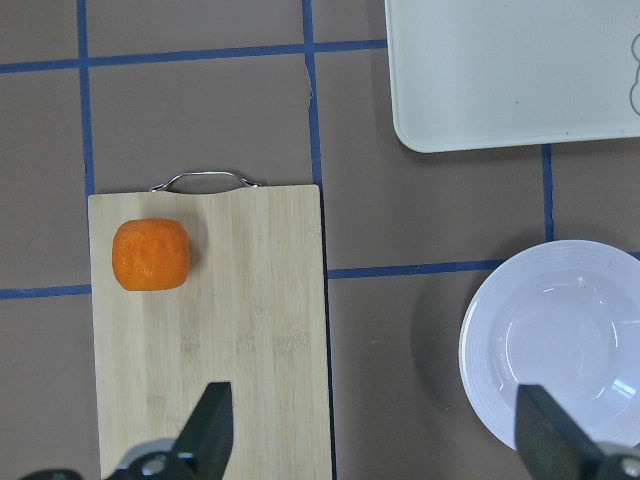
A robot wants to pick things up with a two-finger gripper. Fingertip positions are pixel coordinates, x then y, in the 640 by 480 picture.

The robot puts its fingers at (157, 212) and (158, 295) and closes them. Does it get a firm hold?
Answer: Yes

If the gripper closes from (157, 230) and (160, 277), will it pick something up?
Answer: No

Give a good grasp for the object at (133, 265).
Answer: [[109, 254], [199, 253]]

